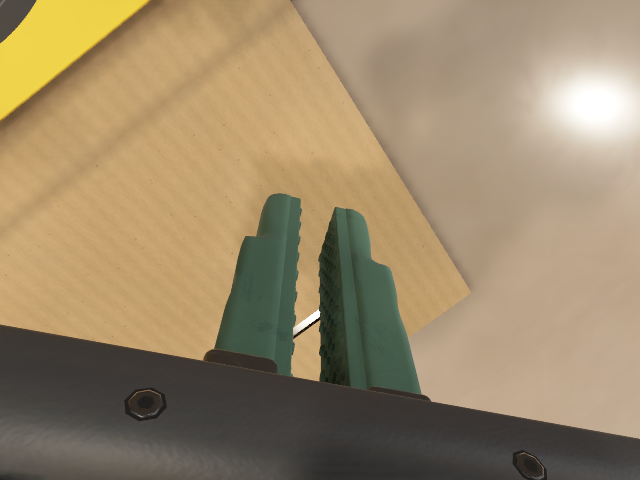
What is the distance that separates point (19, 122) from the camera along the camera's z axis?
192mm

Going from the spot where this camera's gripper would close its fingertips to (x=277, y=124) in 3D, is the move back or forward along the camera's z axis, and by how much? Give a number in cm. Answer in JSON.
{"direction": "forward", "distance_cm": 6.5}

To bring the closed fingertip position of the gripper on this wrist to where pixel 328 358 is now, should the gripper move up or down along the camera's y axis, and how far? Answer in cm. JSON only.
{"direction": "down", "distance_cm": 3.0}

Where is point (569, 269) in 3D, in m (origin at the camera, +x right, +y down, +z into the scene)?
(0.162, 0.019, 0.307)

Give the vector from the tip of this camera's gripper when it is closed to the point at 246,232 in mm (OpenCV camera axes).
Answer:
(-34, 0, 84)

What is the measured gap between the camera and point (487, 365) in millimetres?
327

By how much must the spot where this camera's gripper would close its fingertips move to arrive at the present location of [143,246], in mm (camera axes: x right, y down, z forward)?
(-81, 7, 74)

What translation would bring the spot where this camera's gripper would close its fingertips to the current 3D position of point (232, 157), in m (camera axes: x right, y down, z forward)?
(-0.037, -0.034, 0.066)

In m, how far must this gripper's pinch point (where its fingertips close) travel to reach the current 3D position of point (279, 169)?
0.082

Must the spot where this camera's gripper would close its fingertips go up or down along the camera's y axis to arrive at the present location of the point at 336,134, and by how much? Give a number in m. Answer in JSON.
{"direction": "up", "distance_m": 0.047}

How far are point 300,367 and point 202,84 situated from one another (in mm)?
168

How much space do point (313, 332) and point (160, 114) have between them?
0.144m

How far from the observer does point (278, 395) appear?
63mm

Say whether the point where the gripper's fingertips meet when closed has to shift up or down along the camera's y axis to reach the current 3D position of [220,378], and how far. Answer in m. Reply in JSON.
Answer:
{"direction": "down", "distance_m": 0.022}

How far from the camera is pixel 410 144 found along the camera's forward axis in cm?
24.2

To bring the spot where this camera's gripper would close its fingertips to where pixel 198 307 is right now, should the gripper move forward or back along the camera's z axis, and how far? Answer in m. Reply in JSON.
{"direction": "forward", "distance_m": 0.096}

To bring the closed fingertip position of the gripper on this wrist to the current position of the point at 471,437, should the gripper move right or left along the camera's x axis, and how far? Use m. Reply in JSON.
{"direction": "right", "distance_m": 0.024}

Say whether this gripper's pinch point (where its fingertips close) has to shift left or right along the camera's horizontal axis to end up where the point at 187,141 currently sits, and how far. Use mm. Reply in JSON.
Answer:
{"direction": "left", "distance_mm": 56}

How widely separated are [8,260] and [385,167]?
0.182 m

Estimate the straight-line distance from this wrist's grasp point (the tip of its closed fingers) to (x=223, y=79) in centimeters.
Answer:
9.1
